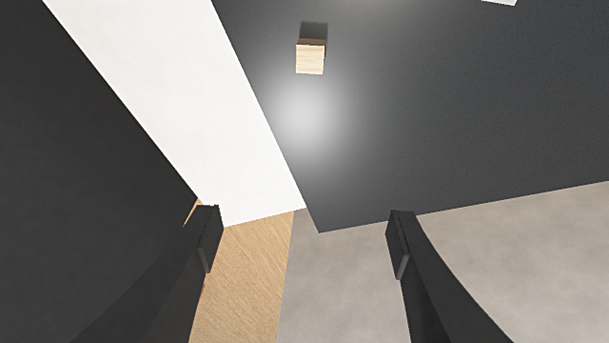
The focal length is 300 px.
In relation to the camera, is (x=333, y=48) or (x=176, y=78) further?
(x=176, y=78)

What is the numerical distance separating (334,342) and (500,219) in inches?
15.95

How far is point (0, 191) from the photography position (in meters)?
0.312

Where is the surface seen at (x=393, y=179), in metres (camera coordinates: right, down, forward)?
(0.120, 0.011, 0.401)

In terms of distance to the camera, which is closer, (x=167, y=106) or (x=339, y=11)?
(x=339, y=11)

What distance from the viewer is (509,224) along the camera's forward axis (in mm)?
581

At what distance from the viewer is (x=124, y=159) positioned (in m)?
0.469

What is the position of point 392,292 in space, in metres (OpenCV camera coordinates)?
(0.167, 0.231, 0.563)

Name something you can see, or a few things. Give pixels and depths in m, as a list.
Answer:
- cube [310,55]: 0.285 m

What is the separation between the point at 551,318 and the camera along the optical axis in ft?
1.449

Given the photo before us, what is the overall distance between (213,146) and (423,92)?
0.264m

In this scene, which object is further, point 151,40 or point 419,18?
point 151,40

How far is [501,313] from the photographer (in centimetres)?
47.0

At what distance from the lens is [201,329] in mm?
2345

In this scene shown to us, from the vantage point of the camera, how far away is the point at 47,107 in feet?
1.244

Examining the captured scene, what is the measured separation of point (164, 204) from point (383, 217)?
37.5cm

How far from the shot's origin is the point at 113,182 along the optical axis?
0.441 metres

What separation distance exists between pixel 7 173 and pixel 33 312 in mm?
151
